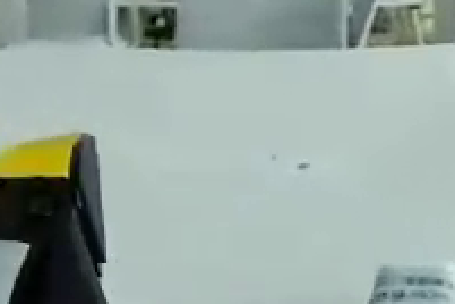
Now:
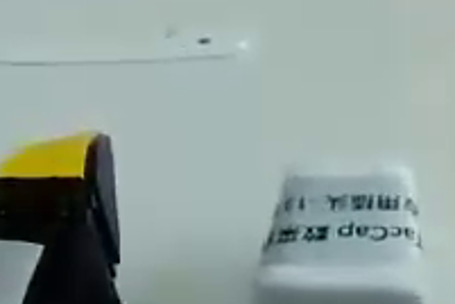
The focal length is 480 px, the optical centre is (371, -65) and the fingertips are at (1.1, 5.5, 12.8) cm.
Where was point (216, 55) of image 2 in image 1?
[305, 175]
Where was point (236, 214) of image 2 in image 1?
[331, 284]
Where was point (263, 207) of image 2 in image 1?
[363, 282]
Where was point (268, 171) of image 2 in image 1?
[355, 261]
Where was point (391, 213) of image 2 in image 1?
[438, 286]
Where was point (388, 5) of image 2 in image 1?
[450, 138]
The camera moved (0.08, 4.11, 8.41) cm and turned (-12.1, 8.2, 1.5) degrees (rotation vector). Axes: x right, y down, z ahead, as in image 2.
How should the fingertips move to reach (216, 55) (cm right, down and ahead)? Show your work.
Same point in image 1: (305, 175)
Lens distortion: too large to triangulate
Depth ≈ 28.1 cm
Right of the camera ≈ -9.6 cm
Down from the camera ≈ 7.5 cm
From the fingertips = (right, down, depth) − fingertips = (-9.6, 7.5, 28.1) − (1.1, 5.5, 12.8) = (-10.7, 2.0, 15.3) cm
If I closed now, would that point be between the fingertips? no
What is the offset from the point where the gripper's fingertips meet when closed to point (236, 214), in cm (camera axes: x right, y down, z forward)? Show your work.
Same point in image 1: (331, 284)
Lens distortion: too large to triangulate
Depth ≈ 14.1 cm
Right of the camera ≈ -4.7 cm
Down from the camera ≈ 9.6 cm
From the fingertips = (right, down, depth) − fingertips = (-4.7, 9.6, 14.1) − (1.1, 5.5, 12.8) = (-5.8, 4.1, 1.3) cm
If I closed now, would that point be between the fingertips? no
